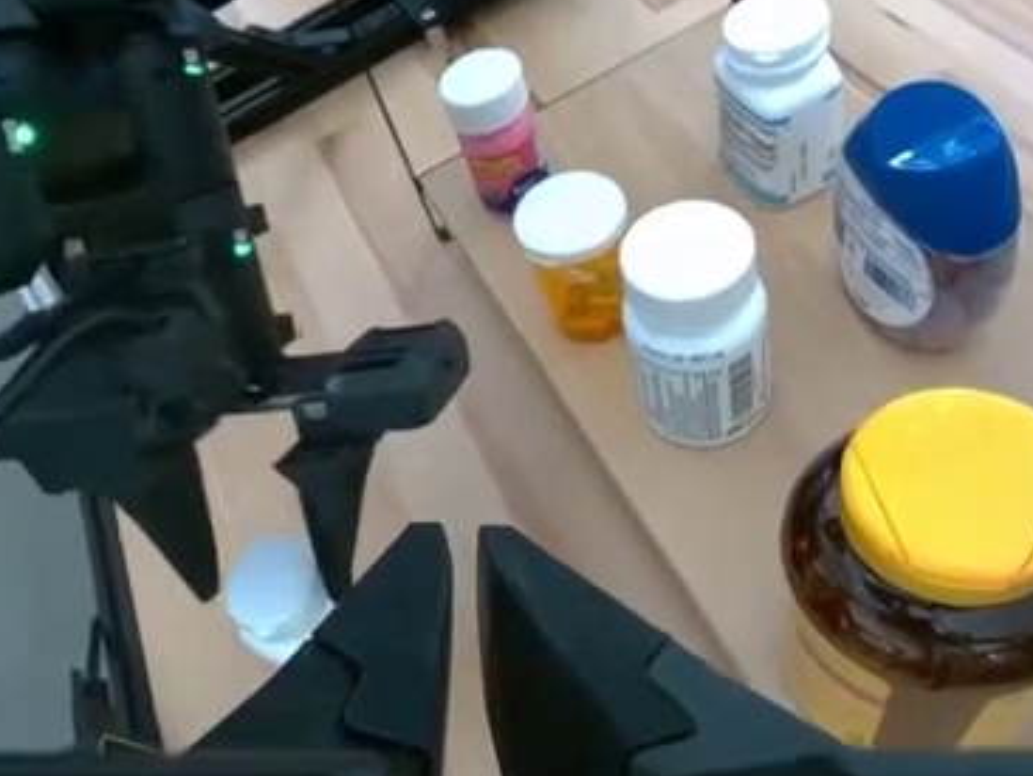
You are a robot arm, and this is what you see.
distance camera to the yellow cap: 20 cm
the blue-capped bottle at <932, 187> longest dimension: 10 cm
the white-capped medicine bottle at <692, 292> measured width: 5 cm
the blue-capped bottle at <932, 187>_width: 6 cm
